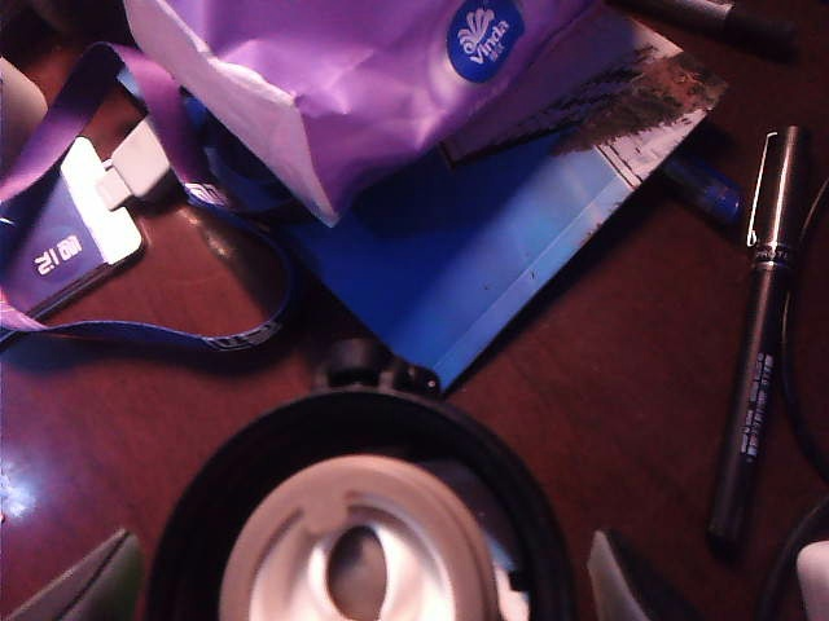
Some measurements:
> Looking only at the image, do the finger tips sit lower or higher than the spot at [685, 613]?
In the image, the finger tips appear higher than the spot at [685, 613].
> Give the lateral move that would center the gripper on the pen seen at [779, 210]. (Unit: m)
Looks like 0.123 metres right.
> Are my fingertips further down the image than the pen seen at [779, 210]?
Yes.
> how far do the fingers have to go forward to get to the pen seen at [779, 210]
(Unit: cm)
12.3 centimetres in the pointing direction.
